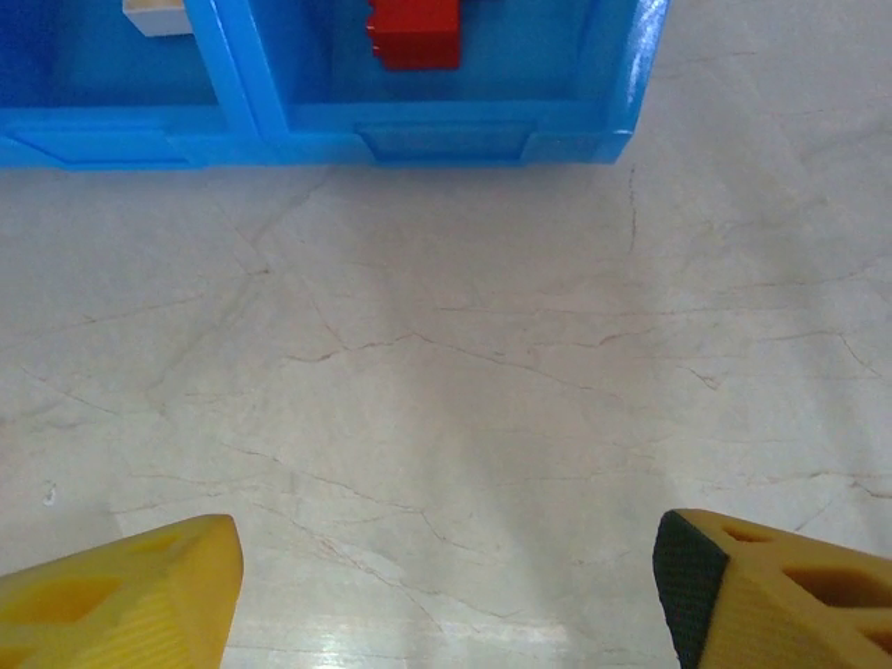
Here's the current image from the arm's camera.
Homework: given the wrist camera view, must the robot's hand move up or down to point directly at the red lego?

up

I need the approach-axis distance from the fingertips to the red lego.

8.5 inches

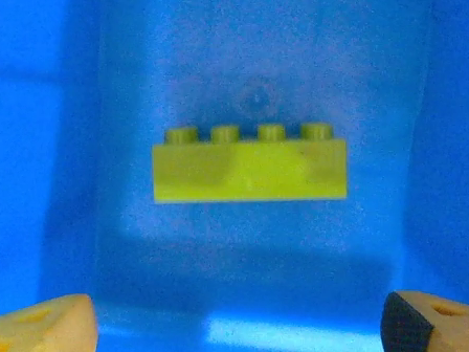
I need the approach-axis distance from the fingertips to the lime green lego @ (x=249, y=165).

2.3 inches

